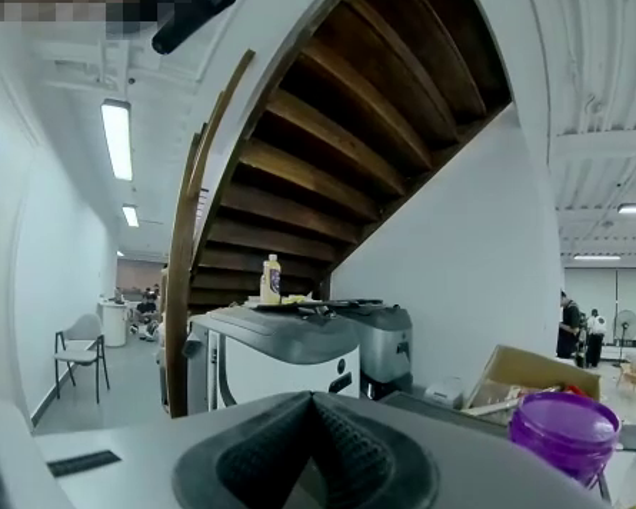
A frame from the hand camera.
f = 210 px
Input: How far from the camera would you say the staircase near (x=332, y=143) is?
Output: about 1124 mm
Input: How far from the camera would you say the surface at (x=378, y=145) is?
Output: about 1324 mm
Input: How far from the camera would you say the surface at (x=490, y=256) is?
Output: about 1150 mm
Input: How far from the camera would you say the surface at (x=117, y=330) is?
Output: about 2852 mm
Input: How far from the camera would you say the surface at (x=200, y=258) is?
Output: about 1425 mm
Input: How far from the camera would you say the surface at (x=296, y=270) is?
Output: about 2074 mm
